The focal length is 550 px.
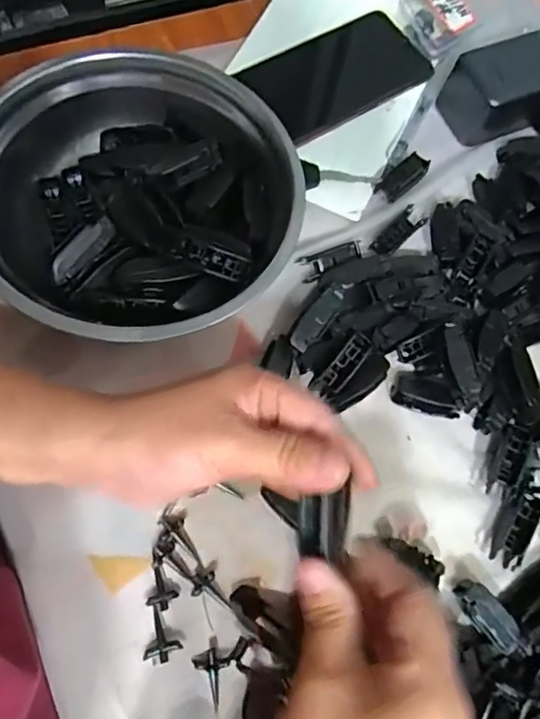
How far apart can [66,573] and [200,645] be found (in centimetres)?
8.5

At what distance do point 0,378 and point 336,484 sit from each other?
162 millimetres

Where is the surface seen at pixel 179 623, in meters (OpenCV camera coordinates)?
(-0.051, 0.149, 0.312)

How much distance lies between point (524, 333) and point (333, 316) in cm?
14.2

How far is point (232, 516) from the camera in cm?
33.5

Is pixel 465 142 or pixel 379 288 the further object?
pixel 465 142

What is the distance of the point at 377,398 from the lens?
36.7cm

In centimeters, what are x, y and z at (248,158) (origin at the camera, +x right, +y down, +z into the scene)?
(-1.5, -13.8, 38.0)

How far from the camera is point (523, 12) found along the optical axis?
483mm

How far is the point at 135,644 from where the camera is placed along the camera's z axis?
11.96 inches

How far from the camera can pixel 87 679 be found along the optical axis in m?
0.294

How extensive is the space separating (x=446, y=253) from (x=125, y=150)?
0.235m

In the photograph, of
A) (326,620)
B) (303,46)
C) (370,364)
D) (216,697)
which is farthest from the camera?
(303,46)

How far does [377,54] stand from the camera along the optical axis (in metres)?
0.461

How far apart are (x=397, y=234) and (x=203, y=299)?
0.516 feet

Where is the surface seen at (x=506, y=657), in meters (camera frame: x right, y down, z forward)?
(0.134, 0.169, 0.313)

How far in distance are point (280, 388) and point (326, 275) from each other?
0.495ft

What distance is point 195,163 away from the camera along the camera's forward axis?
36.3cm

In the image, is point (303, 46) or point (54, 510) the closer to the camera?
point (54, 510)

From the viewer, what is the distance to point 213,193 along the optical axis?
1.208ft

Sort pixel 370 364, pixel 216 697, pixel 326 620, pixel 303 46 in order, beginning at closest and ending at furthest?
1. pixel 326 620
2. pixel 216 697
3. pixel 370 364
4. pixel 303 46

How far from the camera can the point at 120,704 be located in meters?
0.292
